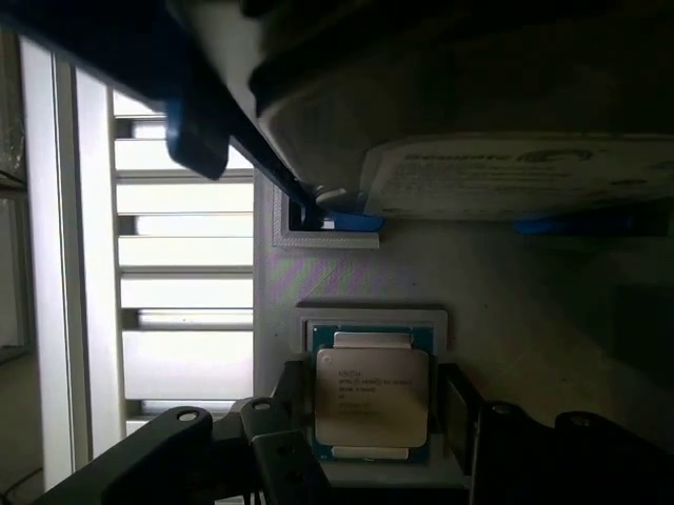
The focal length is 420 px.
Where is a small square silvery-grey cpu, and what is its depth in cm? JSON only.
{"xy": [371, 388], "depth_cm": 15.1}
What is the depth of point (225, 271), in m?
0.173
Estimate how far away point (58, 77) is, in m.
0.170
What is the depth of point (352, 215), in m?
0.148
